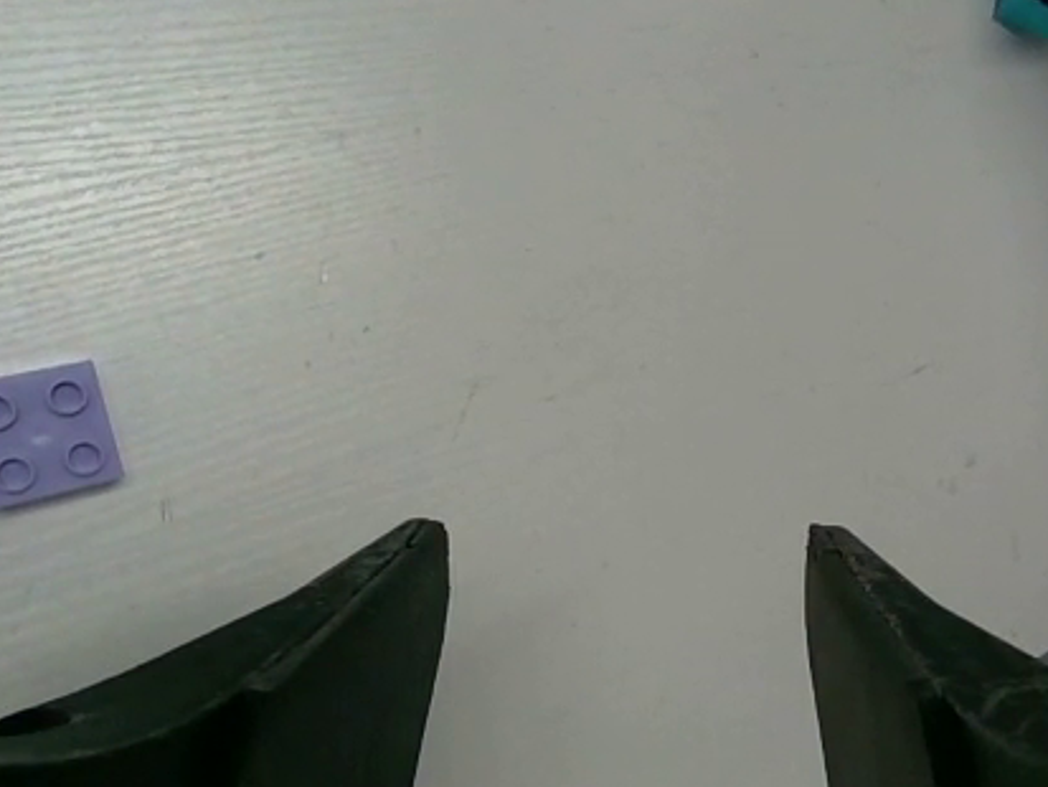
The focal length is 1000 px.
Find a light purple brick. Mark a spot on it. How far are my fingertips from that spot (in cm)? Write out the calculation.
Where the fingertips would meet: pixel (622, 546), depth ~ 14.9 cm
Light purple brick: pixel (36, 430), depth ~ 24.9 cm
Forward = object depth - fingertip depth = 24.9 - 14.9 = 10.0 cm
Right of the fingertips ~ -15.2 cm
Down from the fingertips ~ -1.8 cm
Distance = sqrt(forward**2 + right**2 + down**2) = sqrt(10.0**2 + (-15.2)**2 + (-1.8)**2) = 18.3 cm
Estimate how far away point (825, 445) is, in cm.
40.9
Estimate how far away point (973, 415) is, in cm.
45.5
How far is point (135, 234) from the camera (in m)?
0.28
